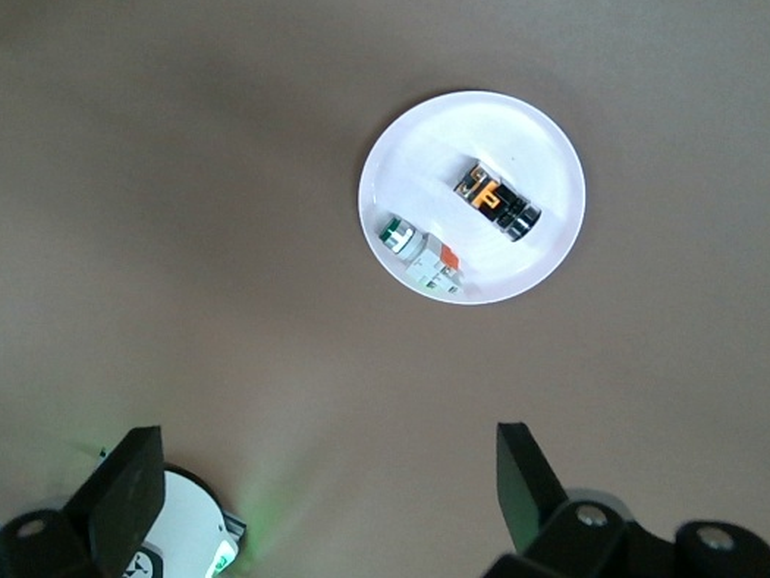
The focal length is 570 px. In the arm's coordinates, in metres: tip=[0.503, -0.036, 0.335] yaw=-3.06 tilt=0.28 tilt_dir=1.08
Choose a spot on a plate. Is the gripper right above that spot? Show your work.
Plate: pixel (414, 167)
Going straight down, the gripper lands at: (410, 163)
Gap right in the picture ≈ 0.004 m
Gap up in the picture ≈ -0.003 m
Picture right, in the arm's axes = (cos(yaw), sin(yaw)) = (cos(-3.06), sin(-3.06)) = (-0.997, -0.082)
Picture up, in the arm's axes = (-sin(yaw), cos(yaw)) = (0.082, -0.997)
Move = gap right × picture right + gap up × picture up = 0.004 × (-0.997, -0.082) + (-0.003) × (0.082, -0.997) = (-0.004, 0.003) m
Goal = tip + move = (0.503, -0.036) + (-0.004, 0.003) = (0.499, -0.033) m
Length of the move = √((-0.004)² + 0.003²) = 0.005 m
Lined up (within 0.02 m)? 0.005 < 0.02, so yes
